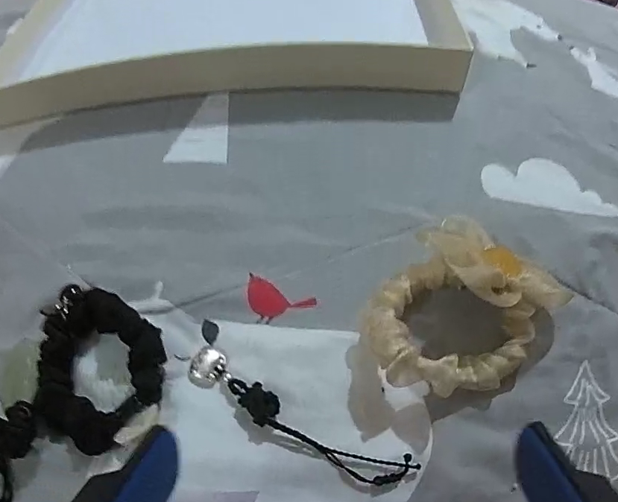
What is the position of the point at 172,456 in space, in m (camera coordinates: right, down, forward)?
(-0.035, 0.050, 0.102)

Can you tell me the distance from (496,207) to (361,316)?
91 millimetres

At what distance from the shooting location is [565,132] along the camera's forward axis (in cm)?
24.4

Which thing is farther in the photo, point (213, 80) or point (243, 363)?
point (213, 80)

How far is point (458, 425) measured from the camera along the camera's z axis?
6.31 inches

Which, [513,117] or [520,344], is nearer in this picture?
[520,344]

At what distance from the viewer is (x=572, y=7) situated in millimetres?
340

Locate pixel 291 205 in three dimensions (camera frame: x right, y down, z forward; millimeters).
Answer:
(-9, -21, 217)

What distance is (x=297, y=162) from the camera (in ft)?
0.762

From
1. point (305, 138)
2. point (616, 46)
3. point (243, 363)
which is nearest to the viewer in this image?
point (243, 363)

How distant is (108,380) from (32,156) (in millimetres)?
164

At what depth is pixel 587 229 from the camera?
20.7cm

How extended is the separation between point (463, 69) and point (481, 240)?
0.369 ft

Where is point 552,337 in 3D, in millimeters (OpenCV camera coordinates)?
(106, 36, 178)

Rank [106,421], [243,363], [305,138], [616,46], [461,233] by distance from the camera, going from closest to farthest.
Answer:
[106,421], [243,363], [461,233], [305,138], [616,46]

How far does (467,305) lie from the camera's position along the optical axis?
0.187 meters

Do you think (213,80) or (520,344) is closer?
(520,344)

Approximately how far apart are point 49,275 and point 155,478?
15.1 cm

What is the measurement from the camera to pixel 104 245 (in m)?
0.209

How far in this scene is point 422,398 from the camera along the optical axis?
0.167m

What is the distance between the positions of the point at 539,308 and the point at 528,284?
27 mm

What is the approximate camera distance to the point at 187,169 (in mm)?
233

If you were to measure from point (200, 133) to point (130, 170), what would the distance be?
1.73 inches
